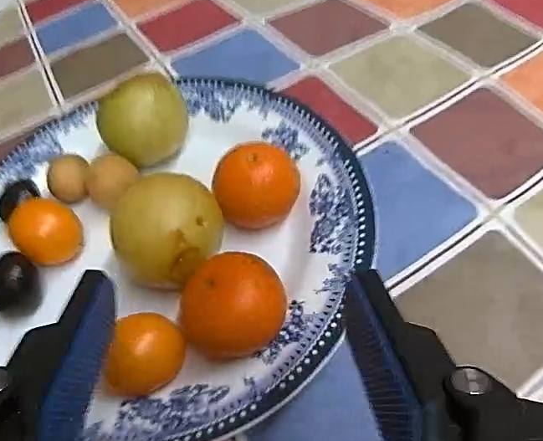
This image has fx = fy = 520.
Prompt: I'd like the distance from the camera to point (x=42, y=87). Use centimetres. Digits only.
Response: 35

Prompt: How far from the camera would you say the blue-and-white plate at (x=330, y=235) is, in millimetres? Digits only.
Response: 226

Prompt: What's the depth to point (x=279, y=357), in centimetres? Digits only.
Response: 19

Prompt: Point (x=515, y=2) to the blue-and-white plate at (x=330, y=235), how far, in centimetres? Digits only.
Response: 27

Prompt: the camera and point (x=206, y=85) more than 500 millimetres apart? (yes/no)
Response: No

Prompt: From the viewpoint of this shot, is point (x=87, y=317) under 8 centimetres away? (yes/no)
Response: No

